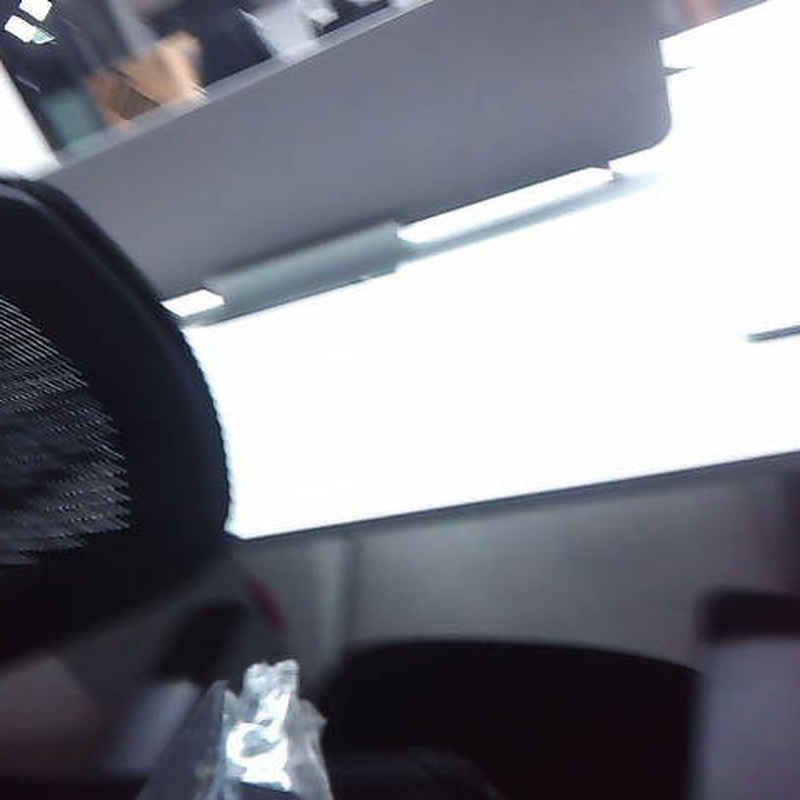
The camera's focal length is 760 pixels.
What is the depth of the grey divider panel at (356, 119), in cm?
120.4
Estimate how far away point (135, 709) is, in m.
0.815
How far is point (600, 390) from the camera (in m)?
0.763
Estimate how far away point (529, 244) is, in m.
1.153
